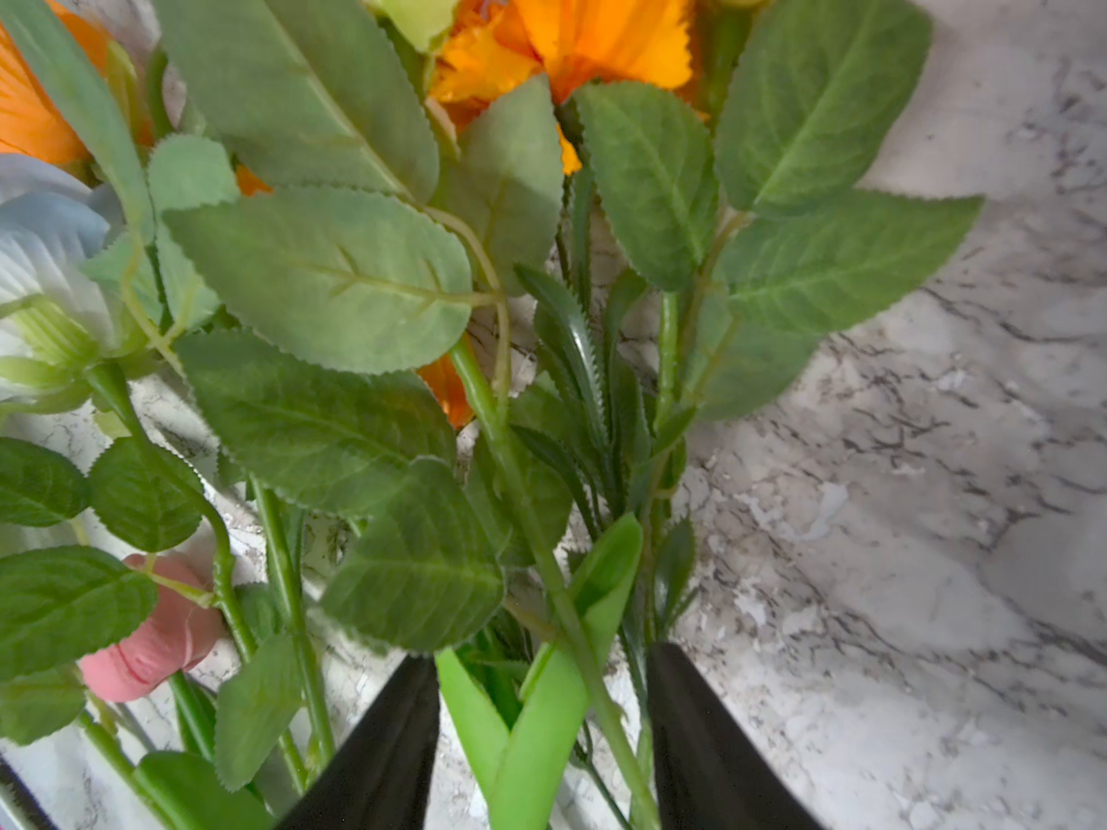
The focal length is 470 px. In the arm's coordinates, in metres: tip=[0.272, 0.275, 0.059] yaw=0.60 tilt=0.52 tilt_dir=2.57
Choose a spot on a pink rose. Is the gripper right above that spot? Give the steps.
Pink rose: at (170, 644)
Spot straight below the gripper: (550, 635)
Offset right in the image ~ -0.128 m
Offset up in the image ~ -0.020 m
Image right, in the arm's axes = (cos(yaw), sin(yaw)) = (cos(0.60), sin(0.60)) = (0.825, 0.565)
Image up, in the arm's axes = (-sin(yaw), cos(yaw)) = (-0.565, 0.825)
Move = offset right * image right + offset up * image up = -0.128 * (0.825, 0.565) + (-0.020) * (-0.565, 0.825) = (-0.094, -0.089) m
Target = tip + move = (0.272, 0.275) + (-0.094, -0.089) = (0.178, 0.186) m
Length of the move = sqrt((-0.094)**2 + (-0.089)**2) = 0.129 m
Lined up (within 0.02 m)? 0.129 >= 0.02, so no
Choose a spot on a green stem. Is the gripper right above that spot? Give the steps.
Green stem: at (286, 580)
Spot straight below the gripper: (550, 635)
Offset right in the image ~ -0.077 m
Offset up in the image ~ 0.006 m
Image right, in the arm's axes = (cos(yaw), sin(yaw)) = (cos(0.60), sin(0.60)) = (0.825, 0.565)
Image up, in the arm's axes = (-sin(yaw), cos(yaw)) = (-0.565, 0.825)
Move = offset right * image right + offset up * image up = -0.077 * (0.825, 0.565) + 0.006 * (-0.565, 0.825) = (-0.067, -0.039) m
Target = tip + move = (0.272, 0.275) + (-0.067, -0.039) = (0.205, 0.236) m
Length of the move = sqrt((-0.067)**2 + (-0.039)**2) = 0.078 m
Lined up (within 0.02 m)? 0.078 >= 0.02, so no
